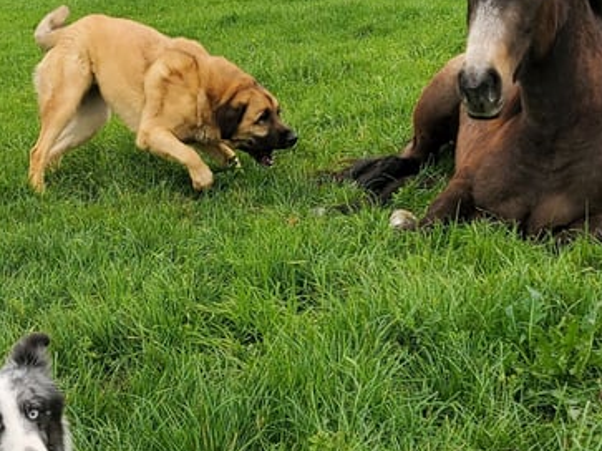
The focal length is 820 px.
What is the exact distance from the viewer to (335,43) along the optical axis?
1078cm

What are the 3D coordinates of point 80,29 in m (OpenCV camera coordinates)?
(-1.83, -1.63, 6.66)

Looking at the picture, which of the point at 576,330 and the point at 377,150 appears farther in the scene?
the point at 377,150

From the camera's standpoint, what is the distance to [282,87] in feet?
29.2

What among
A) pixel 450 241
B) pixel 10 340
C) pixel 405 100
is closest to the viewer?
pixel 10 340

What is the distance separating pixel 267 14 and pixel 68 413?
10.6 m

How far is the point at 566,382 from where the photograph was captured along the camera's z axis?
317 centimetres

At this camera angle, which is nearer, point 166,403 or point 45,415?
point 45,415

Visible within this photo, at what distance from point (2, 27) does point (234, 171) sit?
10087 mm

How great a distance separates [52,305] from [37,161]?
259 cm

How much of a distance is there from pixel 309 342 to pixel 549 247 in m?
1.69

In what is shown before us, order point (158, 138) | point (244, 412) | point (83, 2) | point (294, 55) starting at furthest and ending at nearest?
point (83, 2) → point (294, 55) → point (158, 138) → point (244, 412)

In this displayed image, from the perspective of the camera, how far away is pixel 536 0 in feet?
13.5

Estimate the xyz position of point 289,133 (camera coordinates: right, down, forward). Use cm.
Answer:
(-10, -72, 638)

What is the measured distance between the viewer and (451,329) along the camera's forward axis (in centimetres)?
339

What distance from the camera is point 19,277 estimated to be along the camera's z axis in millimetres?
4370

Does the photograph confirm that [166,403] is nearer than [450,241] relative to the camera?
Yes

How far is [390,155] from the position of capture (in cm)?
628

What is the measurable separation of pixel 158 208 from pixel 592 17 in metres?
2.92

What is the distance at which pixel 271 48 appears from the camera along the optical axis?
1065 centimetres

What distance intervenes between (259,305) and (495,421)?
1.22 metres

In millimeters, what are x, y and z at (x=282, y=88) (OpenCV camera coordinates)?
(-203, -1487, 8827)

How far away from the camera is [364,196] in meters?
5.61
